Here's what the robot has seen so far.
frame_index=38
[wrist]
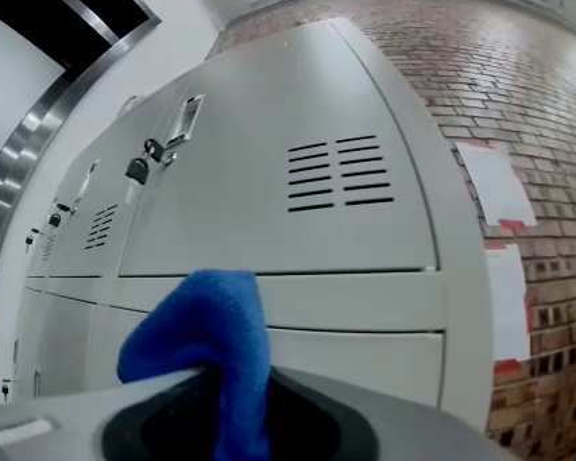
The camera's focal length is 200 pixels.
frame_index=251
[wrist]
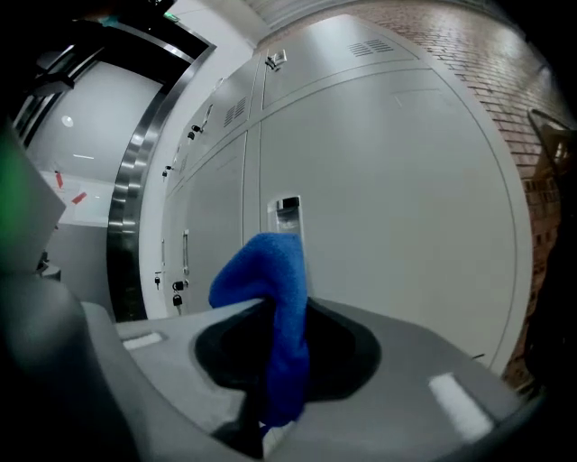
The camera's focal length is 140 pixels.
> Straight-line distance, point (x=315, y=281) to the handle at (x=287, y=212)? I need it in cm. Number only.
7.4
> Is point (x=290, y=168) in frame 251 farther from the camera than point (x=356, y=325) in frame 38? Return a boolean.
true
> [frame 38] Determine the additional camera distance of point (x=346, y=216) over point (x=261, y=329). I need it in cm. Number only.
3.9
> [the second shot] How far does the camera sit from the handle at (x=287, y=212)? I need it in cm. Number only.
14.2
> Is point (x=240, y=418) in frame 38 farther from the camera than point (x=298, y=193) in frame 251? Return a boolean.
false
